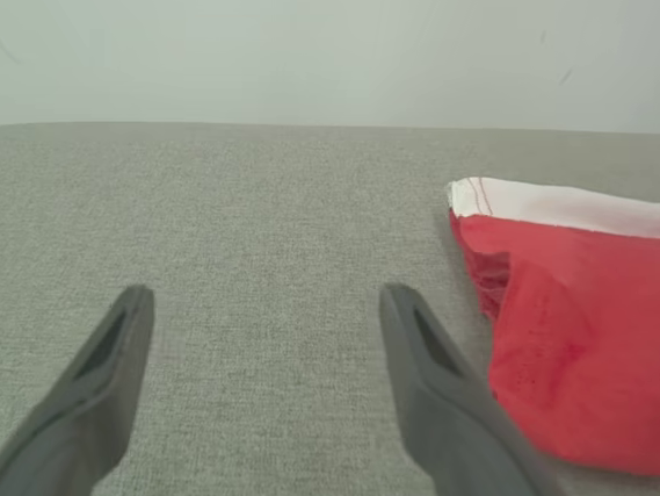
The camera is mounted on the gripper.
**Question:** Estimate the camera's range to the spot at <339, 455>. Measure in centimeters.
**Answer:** 19.4 cm.

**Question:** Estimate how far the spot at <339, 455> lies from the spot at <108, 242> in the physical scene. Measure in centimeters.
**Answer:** I'd say 17.2 cm.

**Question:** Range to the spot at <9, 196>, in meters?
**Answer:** It's about 0.336 m away.

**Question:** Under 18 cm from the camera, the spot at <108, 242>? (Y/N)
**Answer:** N

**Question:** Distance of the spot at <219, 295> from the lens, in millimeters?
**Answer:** 256 mm from the camera.

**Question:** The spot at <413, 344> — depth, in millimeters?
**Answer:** 93 mm or so.

